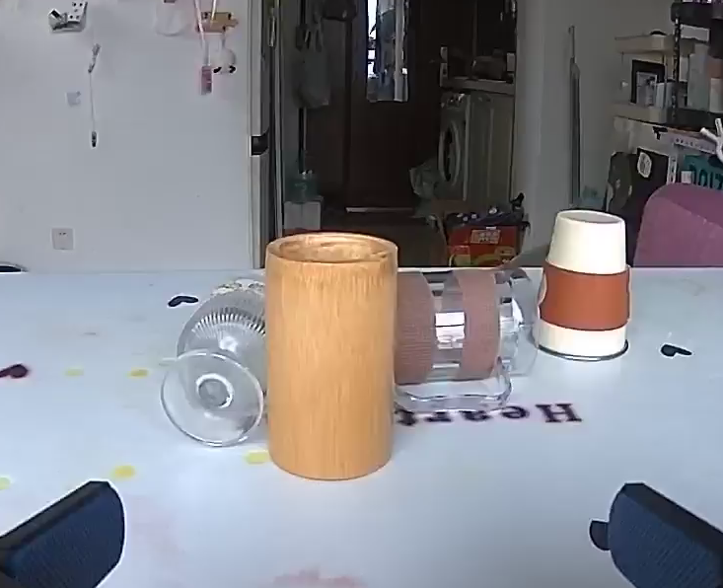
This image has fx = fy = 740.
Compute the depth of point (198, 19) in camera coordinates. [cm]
242.6 cm.
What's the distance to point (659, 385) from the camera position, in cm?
50.1 cm, roughly.
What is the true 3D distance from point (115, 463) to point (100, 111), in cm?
Around 236.8 cm.
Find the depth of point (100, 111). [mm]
Around 2489 mm.
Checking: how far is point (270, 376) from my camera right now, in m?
I'd estimate 0.384 m.
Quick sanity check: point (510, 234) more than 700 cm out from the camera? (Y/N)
N
